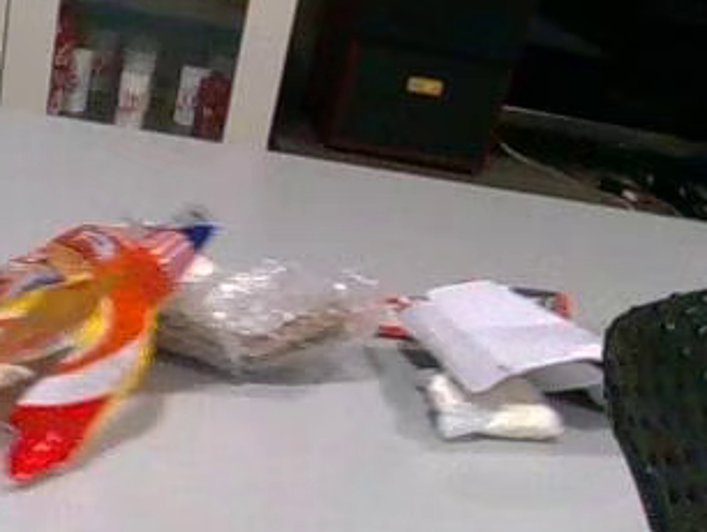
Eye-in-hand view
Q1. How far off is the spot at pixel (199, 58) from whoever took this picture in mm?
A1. 1233 mm.

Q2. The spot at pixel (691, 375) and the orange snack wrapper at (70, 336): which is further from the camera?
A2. The orange snack wrapper at (70, 336).

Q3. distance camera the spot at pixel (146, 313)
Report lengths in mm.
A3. 350 mm.

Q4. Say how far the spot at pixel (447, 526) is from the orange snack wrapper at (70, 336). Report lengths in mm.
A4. 163 mm.

